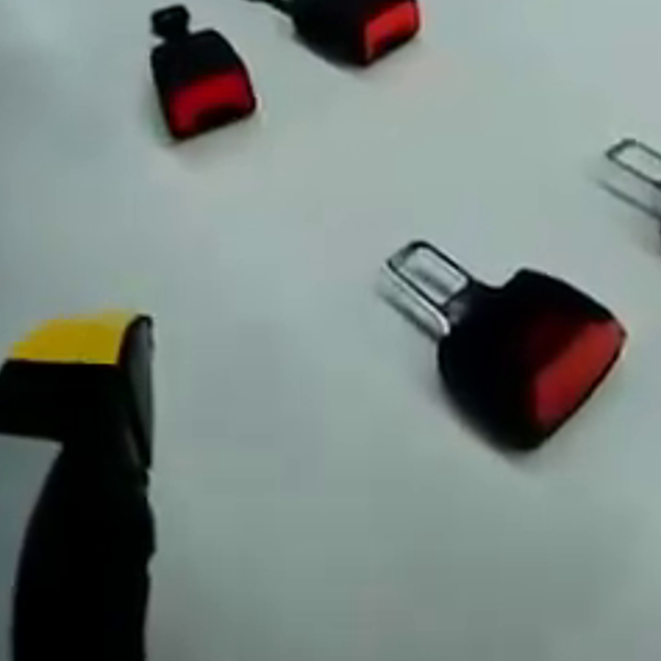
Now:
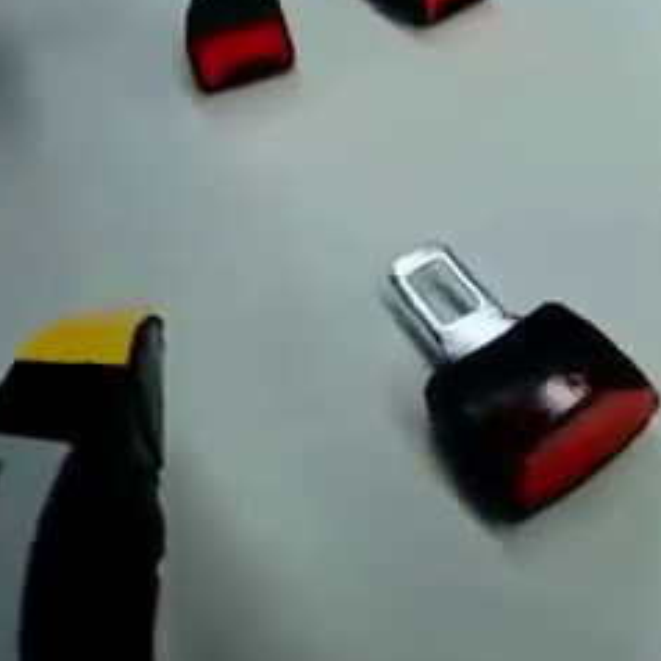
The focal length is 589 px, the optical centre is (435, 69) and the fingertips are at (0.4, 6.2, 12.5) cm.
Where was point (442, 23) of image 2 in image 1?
[379, 62]
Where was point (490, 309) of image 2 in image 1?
[471, 286]
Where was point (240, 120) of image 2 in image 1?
[213, 160]
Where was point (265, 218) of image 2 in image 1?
[258, 240]
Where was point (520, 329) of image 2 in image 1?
[503, 295]
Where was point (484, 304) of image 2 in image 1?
[466, 282]
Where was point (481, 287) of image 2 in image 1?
[462, 270]
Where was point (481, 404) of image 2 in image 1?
[487, 353]
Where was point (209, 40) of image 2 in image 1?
[179, 92]
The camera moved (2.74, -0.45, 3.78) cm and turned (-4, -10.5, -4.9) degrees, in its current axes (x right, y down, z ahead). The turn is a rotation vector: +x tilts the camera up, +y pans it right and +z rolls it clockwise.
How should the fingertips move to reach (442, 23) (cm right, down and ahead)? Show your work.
Match in image 1: (379, 62)
Lens distortion: small
Without the rotation = (379, 62) rotated by (4, 10.5, 4.9) degrees = (490, 21)
Parallax in x = 490 - 442 = 48 px
Pixels from centre = 490 - 435 = 55 px
Depth = (focal length × move right - pixels from centre × move ahead) / parallax = (589 × 2.74 - 55 × 3.78) / 48 = (1613.86 - 207.9) / 48 = 1405.96 / 48 = 29.3 cm
Right of the camera = (x - centre x) × depth / focal length = (442 - 435) × 29.3 / 589 = 0.3 cm
Down from the camera = (y - centre y) × depth / focal length = (23 - 69) × 29.3 / 589 = -2.3 cm
From the fingertips = (right, down, depth) - fingertips = (0.3, -2.3, 29.3) - (0.4, 6.2, 12.5) = (-0.1, -8.5, 16.8) cm
Is that point where the fingertips would close? no
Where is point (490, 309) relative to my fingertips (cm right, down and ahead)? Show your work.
Match in image 1: (471, 286)
Lens distortion: noticeable, but triangulation still works here
Without the rotation = (471, 286) rotated by (4, 10.5, 4.9) degrees = (562, 252)
Parallax in x = 562 - 490 = 72 px
Pixels from centre = 562 - 435 = 127 px
Depth = (focal length × move right - pixels from centre × move ahead) / parallax = (589 × 2.74 - 127 × 3.78) / 72 = (1613.86 - 480.06) / 72 = 1133.8 / 72 = 15.7 cm
Right of the camera ≈ 1.6 cm
Down from the camera ≈ 6.8 cm
From the fingertips = (right, down, depth) - fingertips = (1.6, 6.8, 15.7) - (0.4, 6.2, 12.5) = (1.2, 0.6, 3.2) cm
Is that point where the fingertips would close? no
